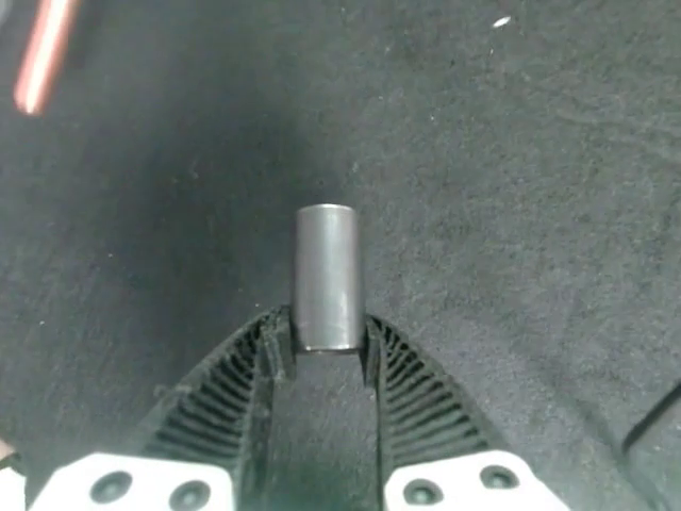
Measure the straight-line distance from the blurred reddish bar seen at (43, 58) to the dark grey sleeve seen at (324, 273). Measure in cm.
Approx. 16 centimeters.
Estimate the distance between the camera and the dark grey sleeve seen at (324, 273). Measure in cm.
Approx. 13 centimeters.
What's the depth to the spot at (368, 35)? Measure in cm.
Approx. 18 centimeters.
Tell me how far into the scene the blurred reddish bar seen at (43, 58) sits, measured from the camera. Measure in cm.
Approx. 20 centimeters.
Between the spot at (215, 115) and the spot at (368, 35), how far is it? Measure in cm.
Approx. 7 centimeters.
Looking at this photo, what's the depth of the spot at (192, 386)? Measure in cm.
Approx. 10 centimeters.
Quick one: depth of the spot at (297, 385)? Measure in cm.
Approx. 18 centimeters.
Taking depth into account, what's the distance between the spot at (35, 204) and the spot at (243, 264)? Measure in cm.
Approx. 9 centimeters.
